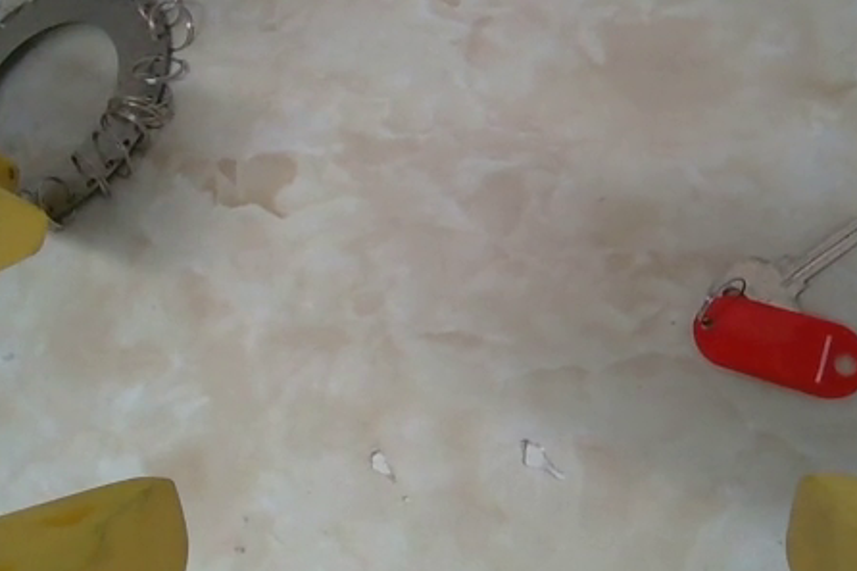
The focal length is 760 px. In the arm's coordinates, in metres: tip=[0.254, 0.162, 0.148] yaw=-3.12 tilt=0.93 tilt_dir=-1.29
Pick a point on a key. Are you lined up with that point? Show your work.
Key: pixel (786, 341)
Where the gripper would land if lowered vertically: (641, 548)
Gap right in the image ~ 0.047 m
Gap up in the image ~ 0.054 m
Image right, in the arm's axes = (cos(yaw), sin(yaw)) = (cos(-3.12), sin(-3.12)) = (-1.000, -0.022)
Image up, in the arm's axes = (-sin(yaw), cos(yaw)) = (0.022, -1.000)
Move = gap right * image right + gap up * image up = 0.047 * (-1.000, -0.022) + 0.054 * (0.022, -1.000) = (-0.046, -0.055) m
Goal = tip + move = (0.254, 0.162) + (-0.046, -0.055) = (0.208, 0.107) m
Length of the move = sqrt((-0.046)**2 + (-0.055)**2) = 0.072 m
Lined up (within 0.02 m)? 0.072 >= 0.02, so no
